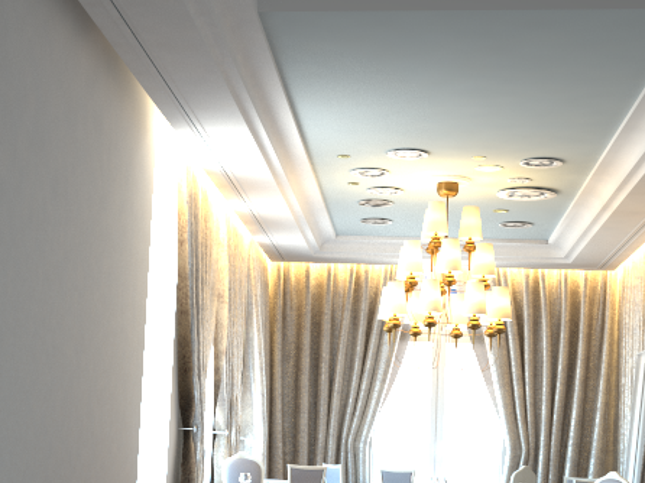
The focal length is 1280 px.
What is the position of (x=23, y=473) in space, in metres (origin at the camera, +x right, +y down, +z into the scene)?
(-1.87, 1.46, 7.86)

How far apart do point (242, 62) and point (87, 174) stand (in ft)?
5.04

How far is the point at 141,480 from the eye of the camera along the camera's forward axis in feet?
41.2

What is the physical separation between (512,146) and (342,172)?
216cm

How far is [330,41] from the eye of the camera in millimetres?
9683

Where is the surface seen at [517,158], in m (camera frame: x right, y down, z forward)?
(1.94, -0.83, 13.28)

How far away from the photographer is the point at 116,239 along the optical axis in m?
10.2

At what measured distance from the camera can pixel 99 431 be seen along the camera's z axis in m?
9.78

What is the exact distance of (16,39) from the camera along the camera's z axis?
757cm

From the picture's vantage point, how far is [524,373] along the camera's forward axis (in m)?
18.8

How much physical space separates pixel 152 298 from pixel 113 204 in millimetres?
2897

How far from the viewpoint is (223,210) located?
1510 centimetres

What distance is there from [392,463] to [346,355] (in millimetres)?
6967

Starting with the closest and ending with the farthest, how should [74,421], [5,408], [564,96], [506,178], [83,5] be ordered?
[5,408] < [83,5] < [74,421] < [564,96] < [506,178]

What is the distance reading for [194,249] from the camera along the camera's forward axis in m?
13.1

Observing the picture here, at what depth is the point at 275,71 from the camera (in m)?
10.3

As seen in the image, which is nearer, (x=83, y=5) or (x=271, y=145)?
(x=83, y=5)

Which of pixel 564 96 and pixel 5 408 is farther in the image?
pixel 564 96

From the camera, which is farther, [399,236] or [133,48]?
[399,236]

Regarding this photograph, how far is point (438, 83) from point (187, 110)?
2.08 meters

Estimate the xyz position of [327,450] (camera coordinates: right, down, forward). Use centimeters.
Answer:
(7, 305, 1868)

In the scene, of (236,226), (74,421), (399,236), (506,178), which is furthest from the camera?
(399,236)

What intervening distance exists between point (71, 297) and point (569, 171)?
6618 mm
